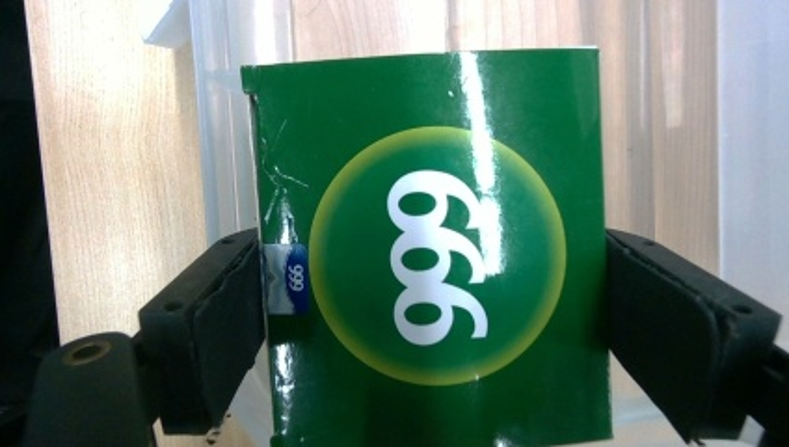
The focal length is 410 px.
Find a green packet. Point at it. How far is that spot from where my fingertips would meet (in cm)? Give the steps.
Where the fingertips would meet: pixel (425, 247), depth ≈ 11.2 cm
Green packet: pixel (428, 164), depth ≈ 7.9 cm
Ahead = object depth - fingertip depth = 7.9 - 11.2 = -3.3 cm
Right of the fingertips ≈ -0.2 cm
Down from the fingertips ≈ -1.8 cm
Distance = sqrt(ahead^2 + right^2 + down^2) = sqrt((-3.3)^2 + (-0.2)^2 + (-1.8)^2) = 3.8 cm
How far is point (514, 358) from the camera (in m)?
0.08
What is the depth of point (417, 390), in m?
0.08
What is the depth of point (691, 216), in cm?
20.6
